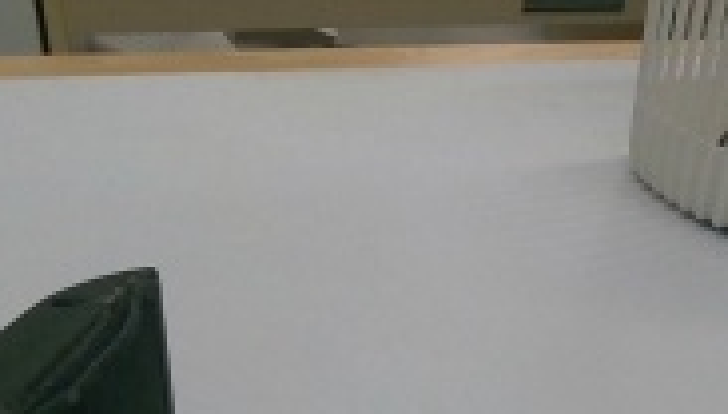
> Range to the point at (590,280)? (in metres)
0.262
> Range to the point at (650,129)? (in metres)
0.307
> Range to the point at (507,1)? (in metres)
1.583
